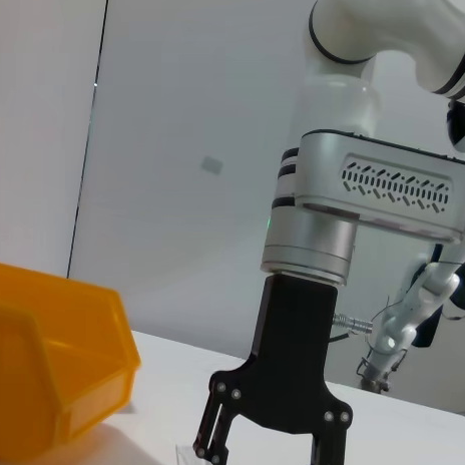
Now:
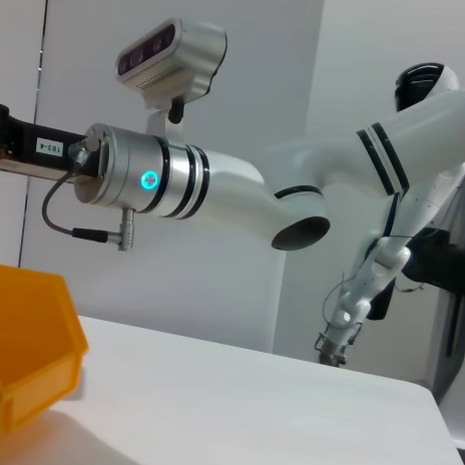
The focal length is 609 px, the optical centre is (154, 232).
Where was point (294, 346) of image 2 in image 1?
[333, 369]
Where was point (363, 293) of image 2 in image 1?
[409, 319]
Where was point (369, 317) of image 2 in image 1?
[414, 344]
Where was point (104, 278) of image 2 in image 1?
[151, 292]
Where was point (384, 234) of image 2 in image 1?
[432, 259]
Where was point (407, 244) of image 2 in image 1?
[456, 270]
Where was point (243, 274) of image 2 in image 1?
hidden
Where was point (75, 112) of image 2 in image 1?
[130, 129]
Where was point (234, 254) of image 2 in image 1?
hidden
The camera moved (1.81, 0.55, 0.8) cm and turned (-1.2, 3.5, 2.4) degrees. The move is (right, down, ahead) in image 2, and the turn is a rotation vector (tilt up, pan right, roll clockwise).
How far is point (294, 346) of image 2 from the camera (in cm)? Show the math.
Match in image 1: (333, 369)
Lens distortion: small
With the camera's turn undone = (333, 369) rotated by (1.2, -3.5, -2.4) degrees = (298, 347)
Parallax in x = 298 - 294 = 4 px, too small to triangulate
Estimated depth ≈ 253.0 cm
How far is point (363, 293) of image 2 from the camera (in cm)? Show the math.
Match in image 1: (409, 319)
Lens distortion: small
With the camera's turn undone = (409, 319) rotated by (1.2, -3.5, -2.4) degrees = (369, 294)
Parallax in x = 369 - 363 = 6 px, too small to triangulate
Estimated depth ≈ 183.7 cm
